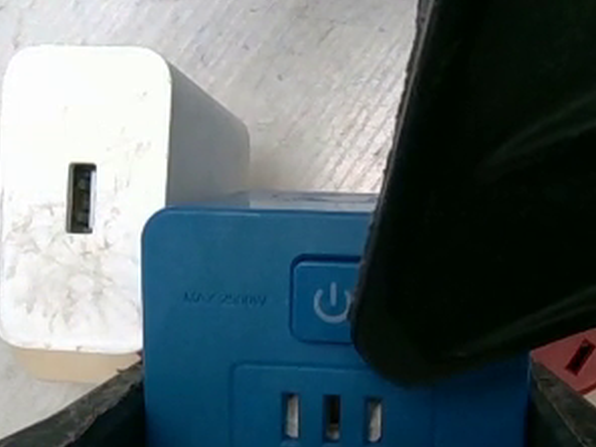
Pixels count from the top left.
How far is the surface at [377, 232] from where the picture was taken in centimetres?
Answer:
9.5 cm
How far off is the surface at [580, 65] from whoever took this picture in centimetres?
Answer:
7.8 cm
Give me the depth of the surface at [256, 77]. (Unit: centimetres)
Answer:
23.1 cm
